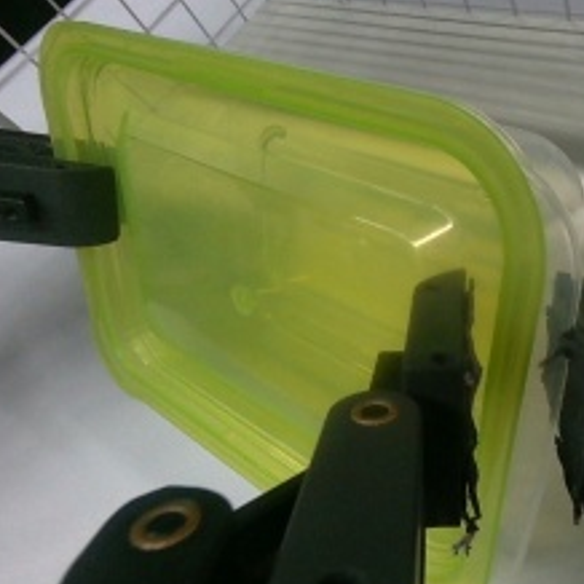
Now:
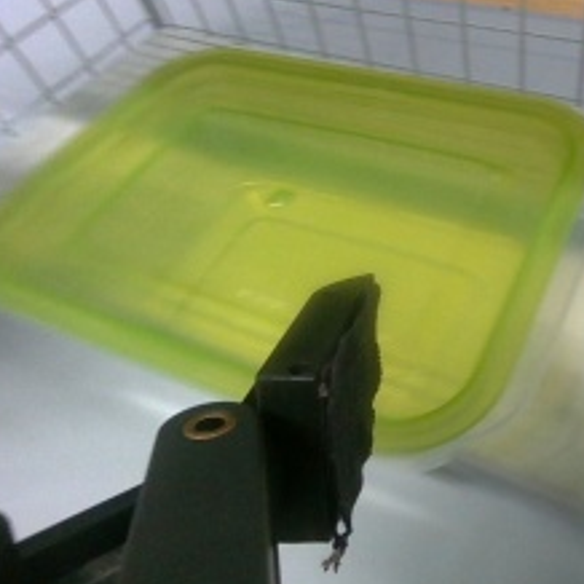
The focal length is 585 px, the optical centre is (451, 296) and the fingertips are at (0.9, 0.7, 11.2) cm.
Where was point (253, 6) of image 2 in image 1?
out of view
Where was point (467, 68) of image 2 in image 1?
[566, 1]
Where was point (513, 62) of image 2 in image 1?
out of view
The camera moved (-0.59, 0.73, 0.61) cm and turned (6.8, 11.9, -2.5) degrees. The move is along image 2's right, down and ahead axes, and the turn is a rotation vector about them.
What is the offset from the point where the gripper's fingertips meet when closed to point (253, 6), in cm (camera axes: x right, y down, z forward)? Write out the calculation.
In image 1: out of view, so can't triangulate
Depth by eye: about 29.2 cm
Right of the camera: about -10.0 cm
Down from the camera: about -14.6 cm
Offset = (right, down, depth) - fingertips = (-10.0, -14.6, 29.2) - (0.9, 0.7, 11.2) = (-10.9, -15.3, 18.0) cm
Between the fingers? no
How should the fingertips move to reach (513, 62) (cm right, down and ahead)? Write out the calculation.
In image 1: out of view, so can't triangulate
Depth by eye: about 25.4 cm
Right of the camera = (x - centre x) * depth / focal length = (513 - 451) * 25.4 / 585 = 2.7 cm
Down from the camera = (y - centre y) * depth / focal length = (62 - 296) * 25.4 / 585 = -10.2 cm
Offset = (right, down, depth) - fingertips = (2.7, -10.2, 25.4) - (0.9, 0.7, 11.2) = (1.8, -10.9, 14.2) cm
Between the fingers? no
